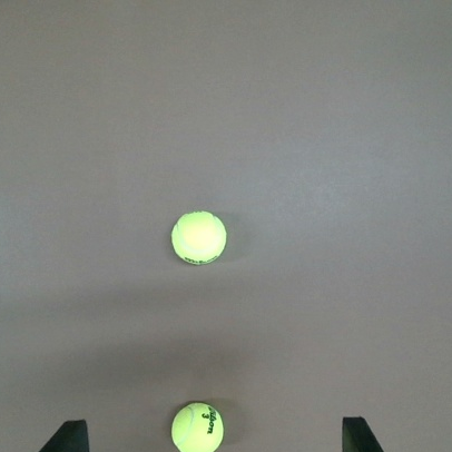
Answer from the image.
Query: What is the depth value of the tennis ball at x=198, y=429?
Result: The depth is 53.8 centimeters.
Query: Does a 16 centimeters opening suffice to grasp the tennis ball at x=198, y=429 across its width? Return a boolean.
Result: True
